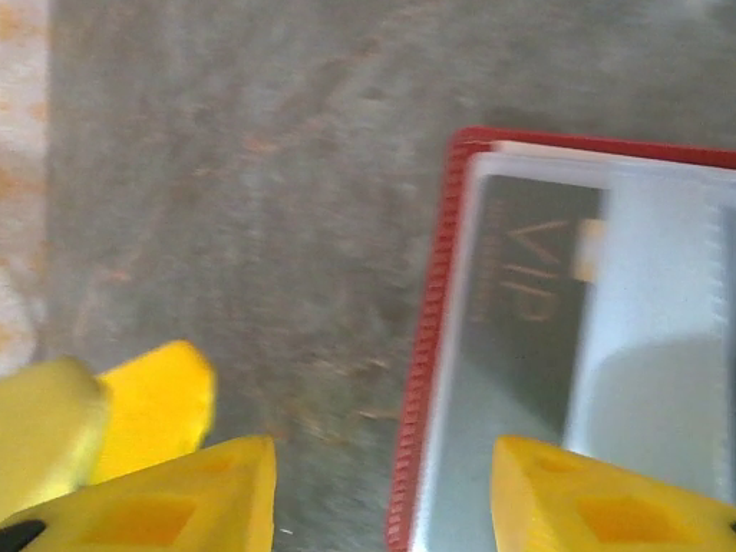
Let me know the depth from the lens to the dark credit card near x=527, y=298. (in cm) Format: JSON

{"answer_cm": 10.8}

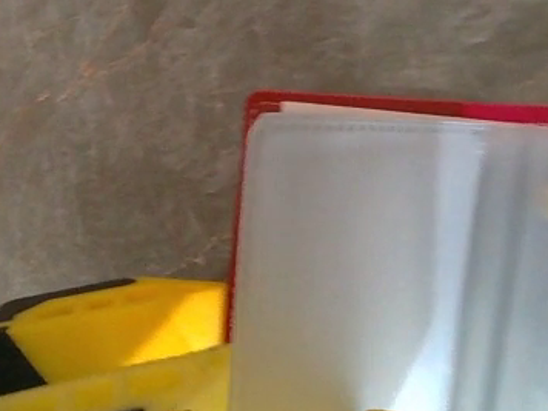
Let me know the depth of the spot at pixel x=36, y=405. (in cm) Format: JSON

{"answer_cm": 11.5}

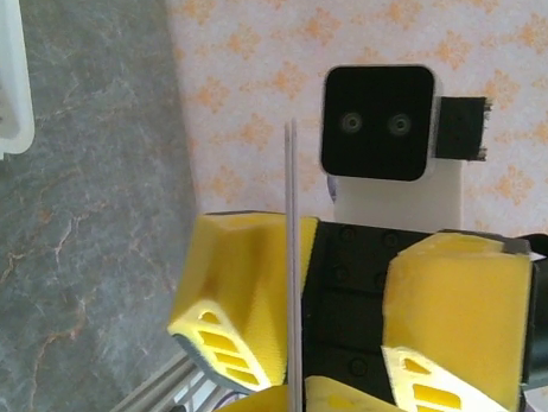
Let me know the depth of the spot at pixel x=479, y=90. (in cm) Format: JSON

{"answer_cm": 67.9}

